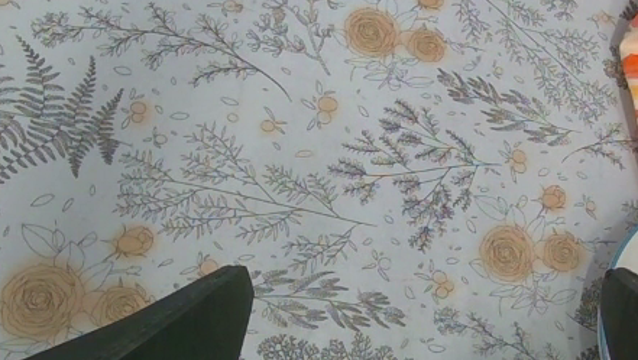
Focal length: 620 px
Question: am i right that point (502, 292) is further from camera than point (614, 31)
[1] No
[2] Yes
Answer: 1

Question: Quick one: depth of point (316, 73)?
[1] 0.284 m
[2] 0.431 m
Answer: 2

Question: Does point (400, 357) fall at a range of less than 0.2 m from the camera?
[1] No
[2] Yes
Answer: 1

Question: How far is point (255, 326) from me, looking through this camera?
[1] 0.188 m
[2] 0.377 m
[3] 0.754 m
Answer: 2

